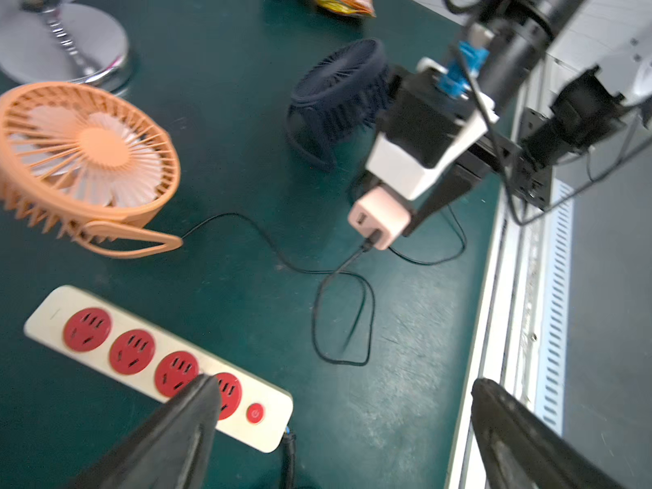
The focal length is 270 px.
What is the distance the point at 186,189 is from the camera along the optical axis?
0.349 m

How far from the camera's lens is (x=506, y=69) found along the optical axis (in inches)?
6.90

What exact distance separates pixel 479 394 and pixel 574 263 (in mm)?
460

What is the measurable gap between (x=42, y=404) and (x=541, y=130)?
689mm

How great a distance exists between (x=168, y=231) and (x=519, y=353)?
0.458 metres

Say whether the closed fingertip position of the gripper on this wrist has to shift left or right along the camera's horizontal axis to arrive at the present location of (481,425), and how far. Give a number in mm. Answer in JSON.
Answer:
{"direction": "right", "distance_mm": 44}

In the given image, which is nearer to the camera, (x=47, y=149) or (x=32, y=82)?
(x=47, y=149)

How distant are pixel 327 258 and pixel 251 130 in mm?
203

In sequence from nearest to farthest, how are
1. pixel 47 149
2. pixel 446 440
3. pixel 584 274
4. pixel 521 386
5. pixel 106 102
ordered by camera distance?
pixel 47 149 < pixel 106 102 < pixel 446 440 < pixel 521 386 < pixel 584 274

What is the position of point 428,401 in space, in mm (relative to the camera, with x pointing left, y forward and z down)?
(-118, 309, 168)

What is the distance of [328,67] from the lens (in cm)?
35.9

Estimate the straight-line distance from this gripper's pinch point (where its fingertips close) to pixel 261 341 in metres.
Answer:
0.229

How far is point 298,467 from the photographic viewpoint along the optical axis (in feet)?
0.898

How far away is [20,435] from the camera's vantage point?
25.8cm

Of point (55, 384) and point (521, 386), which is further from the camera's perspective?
point (521, 386)

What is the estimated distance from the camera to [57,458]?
0.256 meters

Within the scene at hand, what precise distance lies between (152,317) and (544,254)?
1.725 feet

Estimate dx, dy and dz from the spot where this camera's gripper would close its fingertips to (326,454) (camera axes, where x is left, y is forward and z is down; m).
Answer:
(0.006, 0.184, 0.148)

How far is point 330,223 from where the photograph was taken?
1.190 feet

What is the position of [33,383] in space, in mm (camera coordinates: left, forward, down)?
(262, 270, 117)

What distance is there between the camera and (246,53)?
434mm

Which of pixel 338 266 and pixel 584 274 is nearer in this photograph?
pixel 338 266

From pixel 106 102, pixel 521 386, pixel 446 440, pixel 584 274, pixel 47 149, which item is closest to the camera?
pixel 47 149

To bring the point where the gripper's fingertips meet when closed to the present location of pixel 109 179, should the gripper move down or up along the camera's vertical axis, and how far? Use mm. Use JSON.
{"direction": "up", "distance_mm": 101}

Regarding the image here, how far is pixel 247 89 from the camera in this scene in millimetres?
412

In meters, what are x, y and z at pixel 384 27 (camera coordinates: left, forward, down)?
(-0.114, 0.511, -0.394)

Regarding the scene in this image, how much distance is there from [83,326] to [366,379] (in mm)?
275
